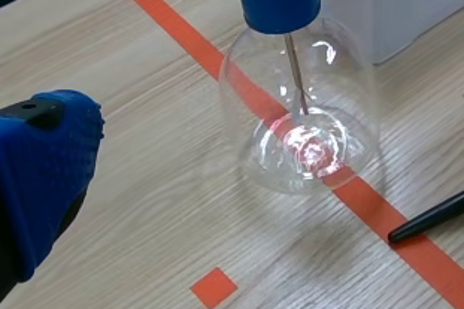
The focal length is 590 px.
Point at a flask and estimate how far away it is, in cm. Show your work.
Pixel: (299, 94)
Endpoints: (224, 60), (355, 43)
Size in the image = sqrt((355 - 224)^2 + (60 - 43)^2) = 132 px
Physical size ≈ 7.5 cm
Depth = focal length * physical size / size in the image = 590 * 7.5 / 132 = 33.5 cm
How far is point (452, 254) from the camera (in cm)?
32.2
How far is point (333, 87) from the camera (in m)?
0.319
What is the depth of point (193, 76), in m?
0.455
